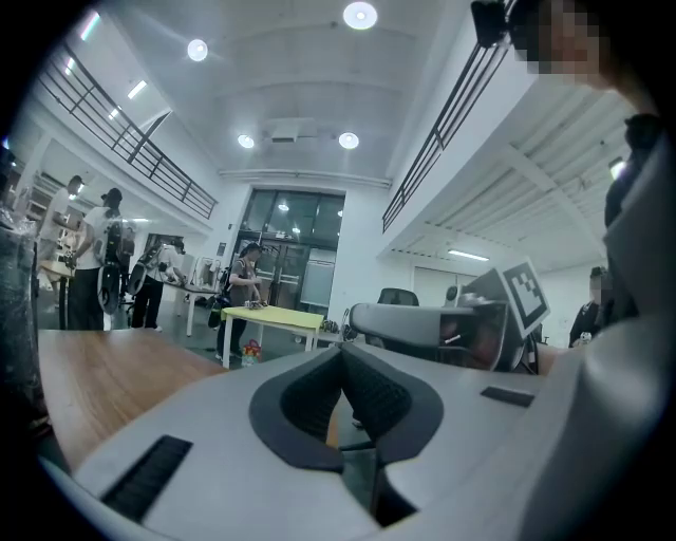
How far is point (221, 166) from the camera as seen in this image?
14.106ft

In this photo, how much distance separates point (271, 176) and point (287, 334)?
16.658ft

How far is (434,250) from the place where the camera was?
4125mm

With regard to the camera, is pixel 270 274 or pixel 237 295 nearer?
pixel 237 295

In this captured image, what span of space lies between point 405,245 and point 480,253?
78.17 inches

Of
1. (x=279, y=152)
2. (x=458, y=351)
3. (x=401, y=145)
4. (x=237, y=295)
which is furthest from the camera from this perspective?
(x=279, y=152)

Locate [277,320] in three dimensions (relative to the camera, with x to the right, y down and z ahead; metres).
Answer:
(-0.650, 0.537, 1.556)

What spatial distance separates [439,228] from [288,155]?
4.911 m

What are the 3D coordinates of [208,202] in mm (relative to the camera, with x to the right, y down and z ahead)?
(-4491, -2295, 4329)

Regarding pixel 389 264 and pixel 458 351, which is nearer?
pixel 458 351

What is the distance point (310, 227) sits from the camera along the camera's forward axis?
5.099 m

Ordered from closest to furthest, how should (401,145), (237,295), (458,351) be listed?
(458,351)
(237,295)
(401,145)

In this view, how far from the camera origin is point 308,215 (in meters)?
5.179

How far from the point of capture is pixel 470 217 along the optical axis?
2206 mm

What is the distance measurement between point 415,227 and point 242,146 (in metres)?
5.735

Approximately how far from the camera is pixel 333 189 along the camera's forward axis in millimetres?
5003

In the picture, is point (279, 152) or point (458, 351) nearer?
point (458, 351)

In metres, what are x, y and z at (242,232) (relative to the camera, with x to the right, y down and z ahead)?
(-3.346, -1.248, 4.930)

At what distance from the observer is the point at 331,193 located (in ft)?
17.207

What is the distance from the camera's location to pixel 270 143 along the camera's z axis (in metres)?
3.945

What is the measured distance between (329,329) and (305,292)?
55.41 inches

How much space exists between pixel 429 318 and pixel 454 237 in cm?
358.3

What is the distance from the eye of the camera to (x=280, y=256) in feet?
16.145
